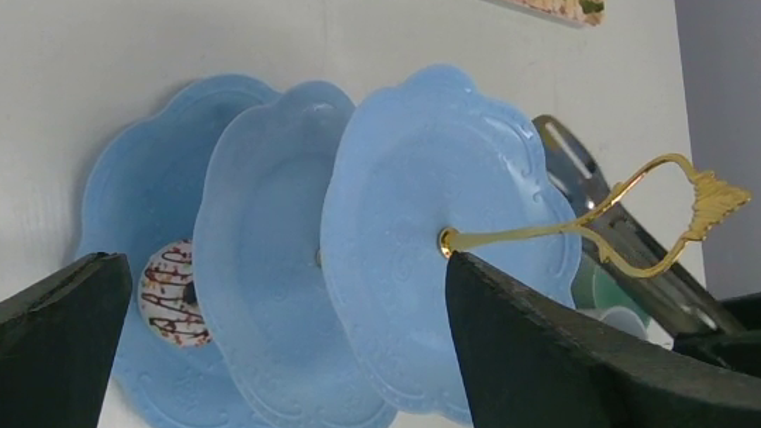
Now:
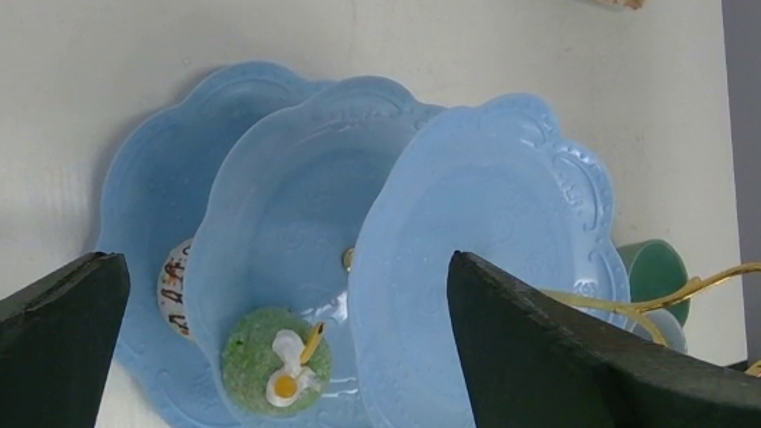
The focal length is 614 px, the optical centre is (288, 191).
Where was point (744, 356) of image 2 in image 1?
hidden
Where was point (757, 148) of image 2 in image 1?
[714, 157]
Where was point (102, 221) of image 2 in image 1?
[83, 230]
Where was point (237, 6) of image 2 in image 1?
[213, 22]
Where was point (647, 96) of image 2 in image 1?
[608, 108]
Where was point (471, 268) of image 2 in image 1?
on the gripper
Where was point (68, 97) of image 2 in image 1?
[50, 108]
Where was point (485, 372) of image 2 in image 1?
on the gripper
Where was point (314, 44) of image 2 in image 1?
[288, 58]
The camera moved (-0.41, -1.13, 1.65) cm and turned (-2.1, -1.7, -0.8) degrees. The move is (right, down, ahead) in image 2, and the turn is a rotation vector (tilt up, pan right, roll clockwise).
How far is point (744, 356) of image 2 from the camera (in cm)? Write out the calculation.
Match in image 1: hidden, so can't triangulate
Depth by eye ≈ 70.6 cm
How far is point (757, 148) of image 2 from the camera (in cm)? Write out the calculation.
Match in image 1: (714, 157)
Lens distortion: too large to triangulate
Depth by eye ≈ 72.9 cm
